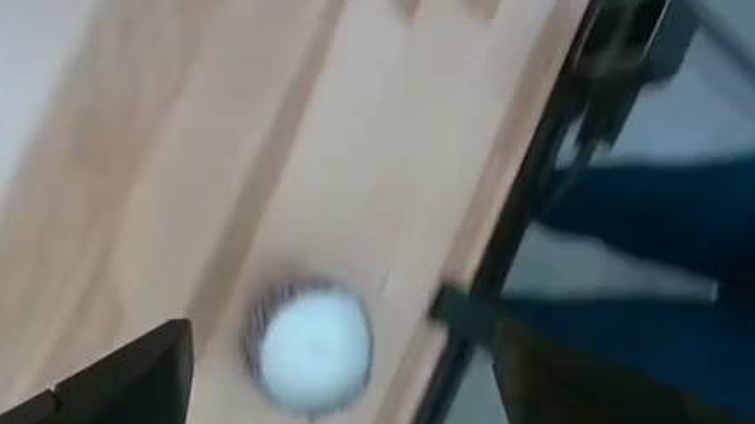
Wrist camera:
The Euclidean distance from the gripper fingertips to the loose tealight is 15.1 cm.
